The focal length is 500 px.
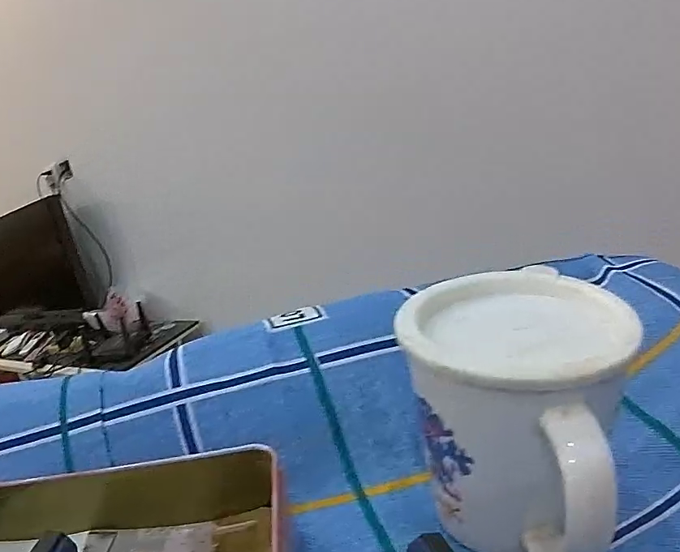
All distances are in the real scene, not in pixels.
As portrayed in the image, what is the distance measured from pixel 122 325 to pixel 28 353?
492 millimetres

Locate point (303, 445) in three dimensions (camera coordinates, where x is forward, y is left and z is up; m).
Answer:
(0.255, 0.019, -0.090)

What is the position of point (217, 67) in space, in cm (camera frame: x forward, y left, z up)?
(126.3, 30.0, 58.9)

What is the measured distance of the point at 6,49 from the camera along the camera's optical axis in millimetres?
1555

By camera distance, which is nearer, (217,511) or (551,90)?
(217,511)

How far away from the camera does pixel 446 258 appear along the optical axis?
1.184 m

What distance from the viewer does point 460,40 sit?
3.276 feet

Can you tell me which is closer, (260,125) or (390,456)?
(390,456)

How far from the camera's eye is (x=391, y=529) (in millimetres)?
211

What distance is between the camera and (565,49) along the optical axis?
0.904 meters

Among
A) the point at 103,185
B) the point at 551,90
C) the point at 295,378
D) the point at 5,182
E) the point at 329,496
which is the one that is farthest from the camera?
the point at 5,182

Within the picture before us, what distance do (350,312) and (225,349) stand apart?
0.081 meters

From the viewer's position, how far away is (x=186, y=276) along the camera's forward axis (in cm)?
155.7

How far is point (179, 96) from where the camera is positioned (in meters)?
1.342

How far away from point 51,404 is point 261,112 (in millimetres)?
1119

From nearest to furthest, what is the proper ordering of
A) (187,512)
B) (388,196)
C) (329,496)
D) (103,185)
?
(187,512) < (329,496) < (388,196) < (103,185)

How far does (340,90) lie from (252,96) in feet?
0.810

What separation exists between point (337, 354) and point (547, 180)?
908 mm

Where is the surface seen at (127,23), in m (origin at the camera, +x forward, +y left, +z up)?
(1.312, 0.586, 0.830)

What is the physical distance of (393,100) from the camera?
1116 millimetres

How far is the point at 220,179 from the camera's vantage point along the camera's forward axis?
1385 millimetres

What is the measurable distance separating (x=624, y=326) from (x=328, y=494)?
0.167 meters

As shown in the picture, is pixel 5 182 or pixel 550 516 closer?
pixel 550 516
